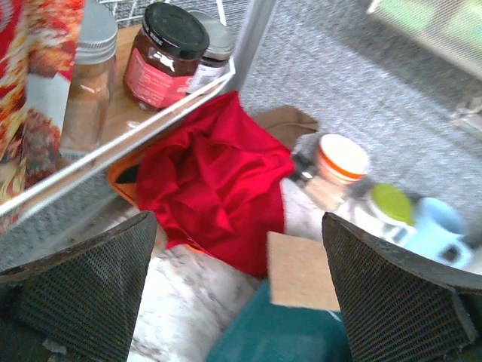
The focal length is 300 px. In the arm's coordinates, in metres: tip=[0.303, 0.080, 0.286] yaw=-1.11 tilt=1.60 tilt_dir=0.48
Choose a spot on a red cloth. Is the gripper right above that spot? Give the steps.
Red cloth: at (219, 182)
Spot straight below the gripper: (161, 346)
Gap right in the image: about 0.042 m
Gap up in the image: about 0.217 m
Image right, in the arm's axes = (cos(yaw), sin(yaw)) = (cos(-1.11), sin(-1.11)) = (0.445, -0.896)
Image up, in the arm's axes = (-sin(yaw), cos(yaw)) = (0.896, 0.445)
Move = gap right * image right + gap up * image up = 0.042 * (0.445, -0.896) + 0.217 * (0.896, 0.445) = (0.213, 0.059) m
Goal = tip + move = (0.303, 0.080) + (0.213, 0.059) = (0.516, 0.139) m
Distance to move = sqrt(0.213^2 + 0.059^2) = 0.221 m
Lined up (within 0.02 m)? 0.221 >= 0.02, so no
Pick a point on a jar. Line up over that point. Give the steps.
Jar: at (162, 56)
Spot straight below the gripper: (161, 346)
Gap right in the image: about -0.060 m
Gap up in the image: about 0.149 m
Image right, in the arm's axes = (cos(yaw), sin(yaw)) = (cos(-1.11), sin(-1.11)) = (0.445, -0.896)
Image up, in the arm's axes = (-sin(yaw), cos(yaw)) = (0.896, 0.445)
Move = gap right * image right + gap up * image up = -0.060 * (0.445, -0.896) + 0.149 * (0.896, 0.445) = (0.107, 0.120) m
Goal = tip + move = (0.303, 0.080) + (0.107, 0.120) = (0.410, 0.200) m
Distance to move = sqrt(0.107^2 + 0.120^2) = 0.161 m
Lined up to begin with (within 0.02 m)? 0.161 >= 0.02, so no
